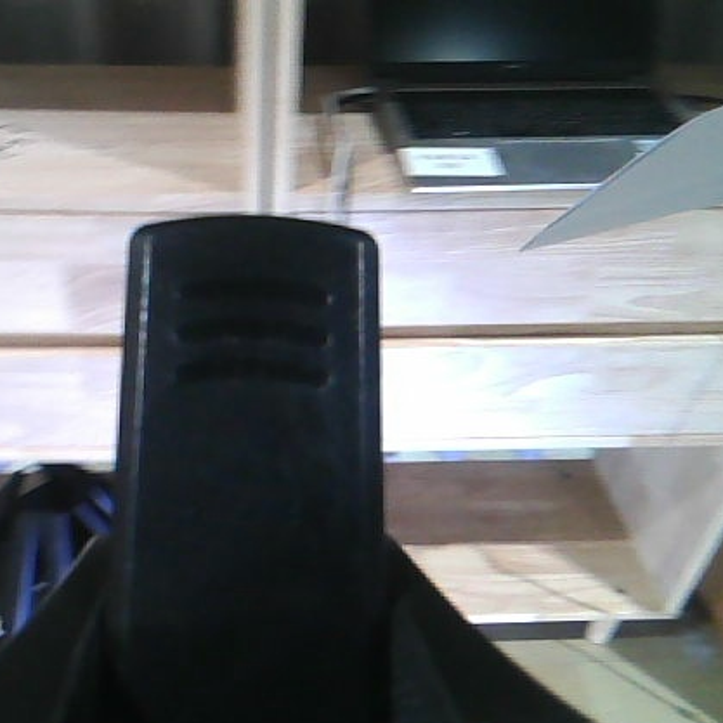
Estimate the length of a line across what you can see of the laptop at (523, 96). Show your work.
True span ≈ 29.1 cm
Opposite edges: (378, 96), (663, 96)
Span in the image = 663 − 378 = 285 px
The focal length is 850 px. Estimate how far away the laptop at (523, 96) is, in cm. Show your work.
Depth = focal length × true span ÷ span in the image = 850 × 29.1 ÷ 285 = 86.8 cm
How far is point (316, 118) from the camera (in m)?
0.856
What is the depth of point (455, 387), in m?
0.897
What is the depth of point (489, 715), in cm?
8.1
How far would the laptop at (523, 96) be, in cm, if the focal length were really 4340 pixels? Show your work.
Depth = focal length × true span ÷ span in the image = 4340 × 29.1 ÷ 285 = 443.1 cm
